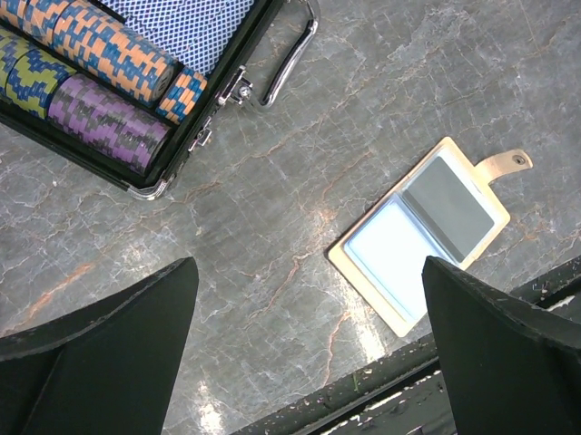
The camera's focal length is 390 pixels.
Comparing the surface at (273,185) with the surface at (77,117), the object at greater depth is the surface at (273,185).
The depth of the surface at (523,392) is 76 millimetres.
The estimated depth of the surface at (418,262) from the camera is 337 millimetres.
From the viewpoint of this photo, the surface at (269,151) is 322 millimetres away.
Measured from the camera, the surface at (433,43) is 352 millimetres away.
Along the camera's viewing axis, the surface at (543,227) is 373 millimetres out.
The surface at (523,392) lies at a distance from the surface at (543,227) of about 362 millimetres.
